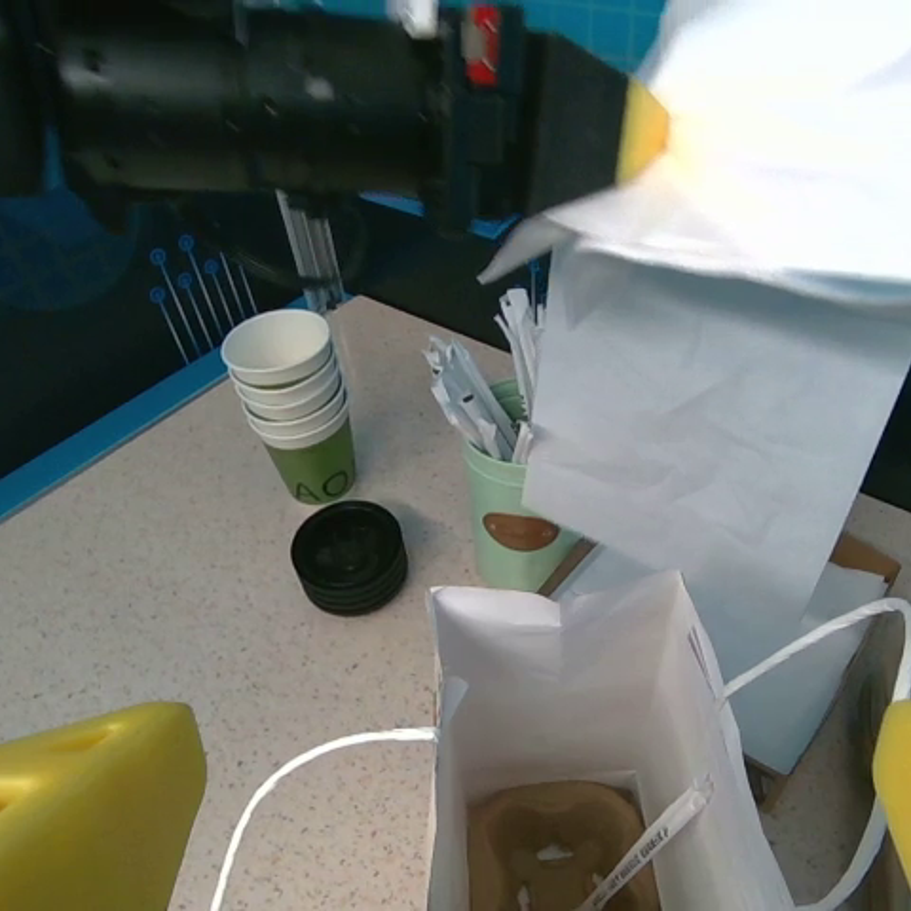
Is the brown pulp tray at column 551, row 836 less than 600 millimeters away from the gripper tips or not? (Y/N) Y
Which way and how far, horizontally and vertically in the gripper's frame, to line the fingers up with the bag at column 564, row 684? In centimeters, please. 1.6 centimeters right, 18.0 centimeters down
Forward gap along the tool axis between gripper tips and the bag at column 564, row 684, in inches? approx. 8.0 inches
